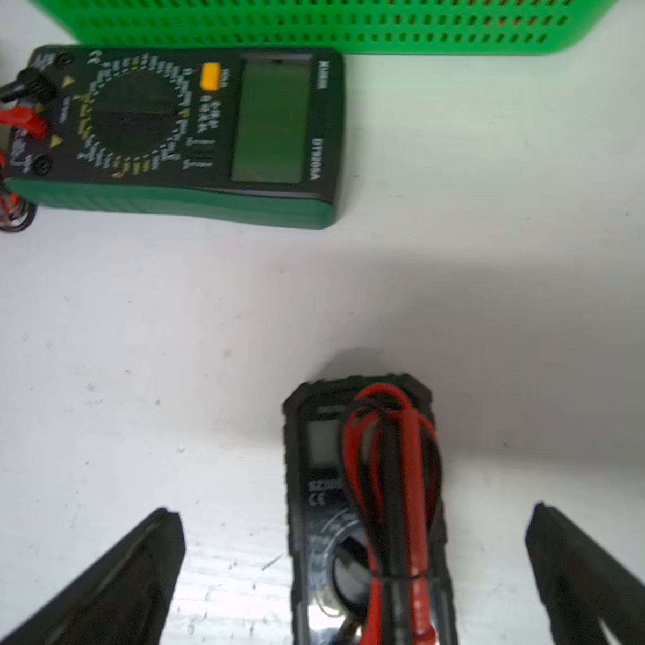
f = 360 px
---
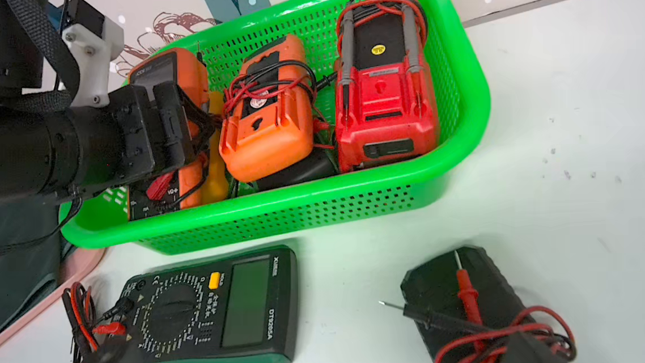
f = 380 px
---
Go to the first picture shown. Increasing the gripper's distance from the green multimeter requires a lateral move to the right.
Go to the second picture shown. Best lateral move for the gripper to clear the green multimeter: right.
